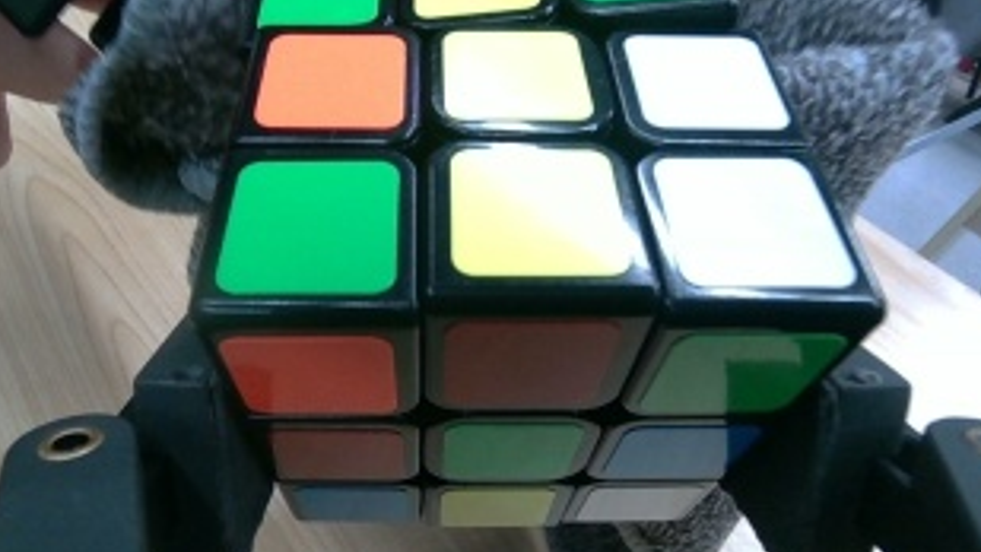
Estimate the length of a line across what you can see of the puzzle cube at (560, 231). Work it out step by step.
Physical size: about 6.2 cm
Edge pixels: (199, 268), (830, 204)
Size in the image = sqrt((830 - 199)^2 + (268 - 204)^2) = 634 px
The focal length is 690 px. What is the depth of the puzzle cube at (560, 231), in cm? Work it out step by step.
Depth = focal length * physical size / size in the image = 690 * 6.2 / 634 = 6.7 cm
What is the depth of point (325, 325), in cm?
6.3
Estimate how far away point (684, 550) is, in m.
0.161
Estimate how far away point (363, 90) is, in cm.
7.6
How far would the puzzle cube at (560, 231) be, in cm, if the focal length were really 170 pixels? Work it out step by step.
Depth = focal length * physical size / size in the image = 170 * 6.2 / 634 = 1.7 cm
